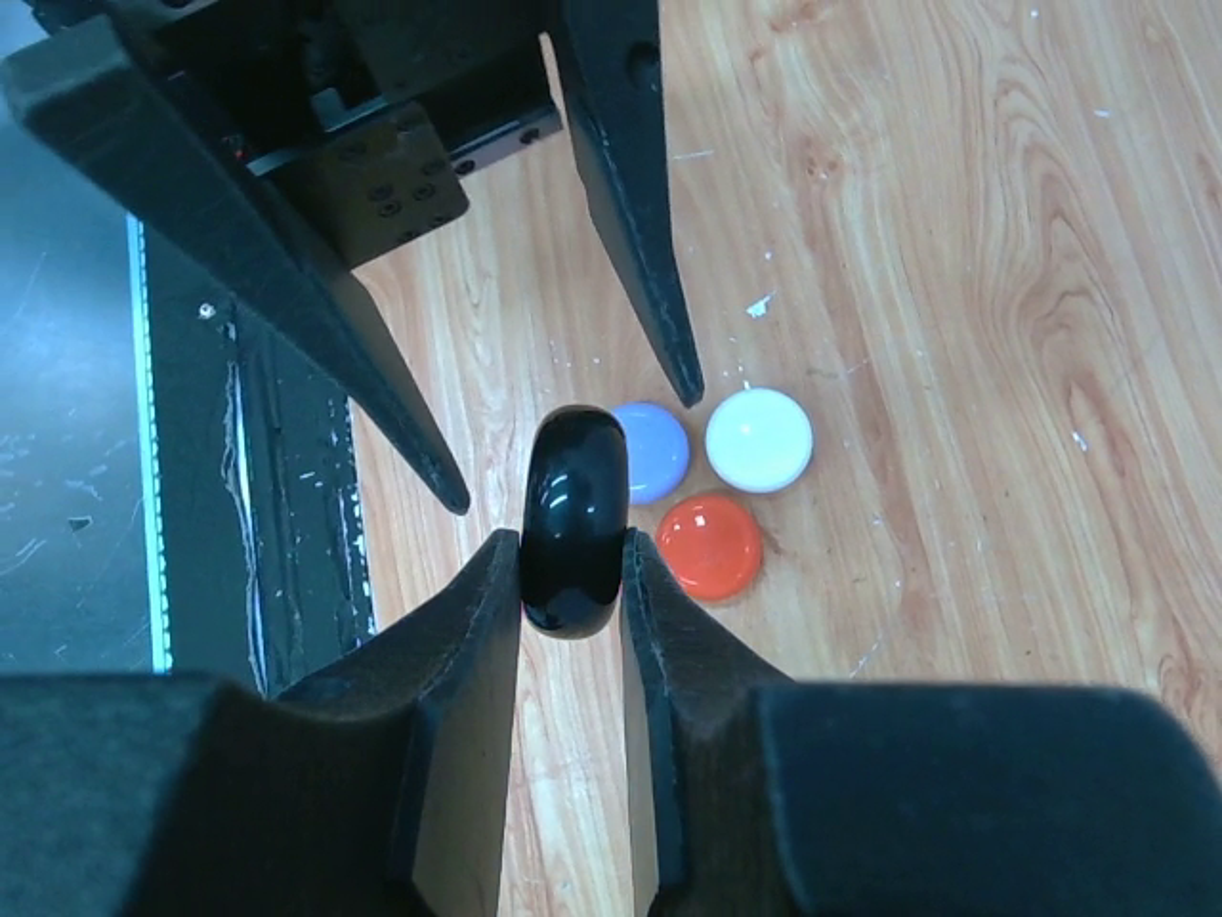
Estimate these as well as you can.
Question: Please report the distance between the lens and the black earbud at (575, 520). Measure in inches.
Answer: 5.4 inches or so.

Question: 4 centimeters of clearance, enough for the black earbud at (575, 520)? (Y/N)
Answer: Y

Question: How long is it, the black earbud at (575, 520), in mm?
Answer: close to 45 millimeters

